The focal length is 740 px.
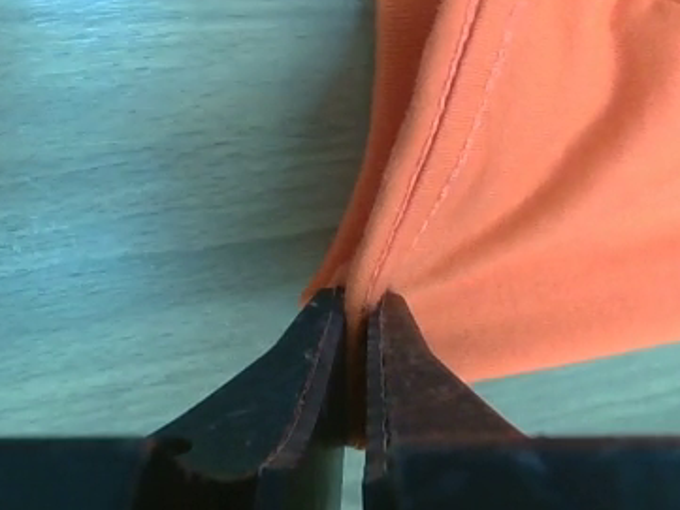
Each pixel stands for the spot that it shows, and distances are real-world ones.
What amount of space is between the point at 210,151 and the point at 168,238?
0.021 meters

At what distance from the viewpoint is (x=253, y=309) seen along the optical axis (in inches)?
6.74

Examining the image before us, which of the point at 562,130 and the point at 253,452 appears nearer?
the point at 253,452

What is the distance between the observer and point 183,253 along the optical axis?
6.40 inches

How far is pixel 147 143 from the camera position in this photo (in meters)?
0.151

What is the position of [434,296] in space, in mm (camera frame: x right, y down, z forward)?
(22, 10, 173)

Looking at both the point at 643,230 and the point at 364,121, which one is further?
the point at 643,230

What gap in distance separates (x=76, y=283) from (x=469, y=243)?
87mm

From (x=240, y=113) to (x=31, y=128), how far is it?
0.040 m

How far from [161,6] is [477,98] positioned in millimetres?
65

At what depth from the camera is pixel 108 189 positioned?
0.504 ft

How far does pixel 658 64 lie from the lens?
154mm

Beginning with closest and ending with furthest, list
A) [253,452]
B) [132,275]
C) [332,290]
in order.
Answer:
[253,452] → [332,290] → [132,275]

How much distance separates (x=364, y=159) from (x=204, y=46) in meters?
0.040

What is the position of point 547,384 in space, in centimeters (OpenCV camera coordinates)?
(5.5, 3.4, 19.4)

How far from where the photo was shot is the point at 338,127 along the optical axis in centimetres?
15.5

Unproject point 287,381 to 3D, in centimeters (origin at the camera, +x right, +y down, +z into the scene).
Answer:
(-0.7, 1.6, 9.6)

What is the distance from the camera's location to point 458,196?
0.160 meters

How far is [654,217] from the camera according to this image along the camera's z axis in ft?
0.572

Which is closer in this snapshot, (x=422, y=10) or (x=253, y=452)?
(x=253, y=452)

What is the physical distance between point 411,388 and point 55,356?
0.347 ft

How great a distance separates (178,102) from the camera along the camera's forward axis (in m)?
0.148

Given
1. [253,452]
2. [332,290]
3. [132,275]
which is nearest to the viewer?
[253,452]
